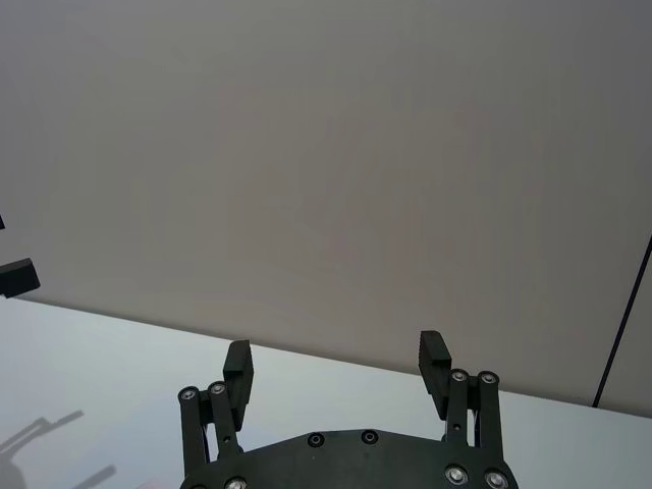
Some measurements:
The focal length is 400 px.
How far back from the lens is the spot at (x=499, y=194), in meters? 0.365m
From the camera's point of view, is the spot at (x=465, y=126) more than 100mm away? yes
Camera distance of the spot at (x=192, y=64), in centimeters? 39.7cm
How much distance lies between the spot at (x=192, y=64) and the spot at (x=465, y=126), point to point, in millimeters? 270mm
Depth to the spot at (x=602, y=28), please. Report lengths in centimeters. 29.7cm
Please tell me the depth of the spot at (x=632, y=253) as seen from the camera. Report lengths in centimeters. 35.4cm
